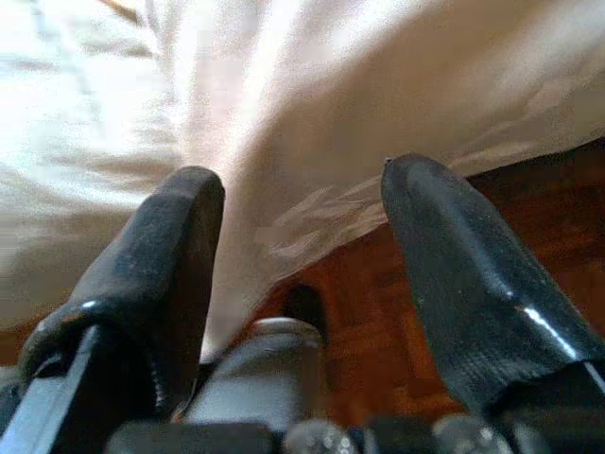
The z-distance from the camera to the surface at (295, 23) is 10.6 cm.
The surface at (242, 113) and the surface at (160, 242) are 6.9 cm apart.
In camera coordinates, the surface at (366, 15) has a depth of 10.0 cm.
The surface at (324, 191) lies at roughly 16.2 cm from the camera.
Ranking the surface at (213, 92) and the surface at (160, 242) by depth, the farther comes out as the surface at (213, 92).
